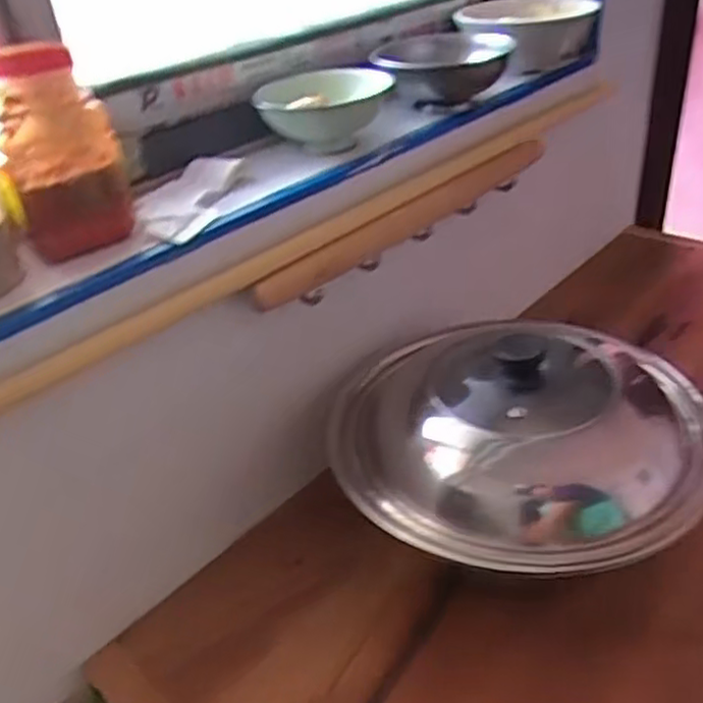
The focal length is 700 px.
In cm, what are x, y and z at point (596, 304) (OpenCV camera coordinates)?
(35.5, -6.9, 101.3)

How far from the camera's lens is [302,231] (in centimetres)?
60.4

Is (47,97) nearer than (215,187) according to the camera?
Yes

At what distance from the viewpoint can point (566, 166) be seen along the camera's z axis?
0.934 m

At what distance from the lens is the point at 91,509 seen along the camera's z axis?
686 millimetres

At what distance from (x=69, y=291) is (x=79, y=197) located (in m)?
0.072

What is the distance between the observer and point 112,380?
62.3 cm

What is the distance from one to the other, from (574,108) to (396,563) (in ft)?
2.023

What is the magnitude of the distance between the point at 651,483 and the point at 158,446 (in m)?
0.444

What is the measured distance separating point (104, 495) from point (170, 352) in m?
0.182

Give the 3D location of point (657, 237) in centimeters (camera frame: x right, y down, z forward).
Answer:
(49.6, -18.4, 113.4)

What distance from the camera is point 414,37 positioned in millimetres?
805

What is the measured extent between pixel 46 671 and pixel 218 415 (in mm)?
315

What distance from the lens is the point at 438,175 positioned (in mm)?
719

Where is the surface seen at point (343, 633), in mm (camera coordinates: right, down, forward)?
(-7, 245, 609)

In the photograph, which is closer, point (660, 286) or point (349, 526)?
point (349, 526)

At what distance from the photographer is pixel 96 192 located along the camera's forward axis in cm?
50.9

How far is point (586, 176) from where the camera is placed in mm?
983

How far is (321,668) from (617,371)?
1.314 ft

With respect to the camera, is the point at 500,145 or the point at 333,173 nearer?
the point at 333,173

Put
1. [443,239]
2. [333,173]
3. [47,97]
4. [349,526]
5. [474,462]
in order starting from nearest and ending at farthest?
1. [47,97]
2. [474,462]
3. [333,173]
4. [349,526]
5. [443,239]

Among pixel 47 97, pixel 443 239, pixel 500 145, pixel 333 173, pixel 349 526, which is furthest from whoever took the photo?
pixel 443 239

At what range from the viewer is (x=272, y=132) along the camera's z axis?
660 mm
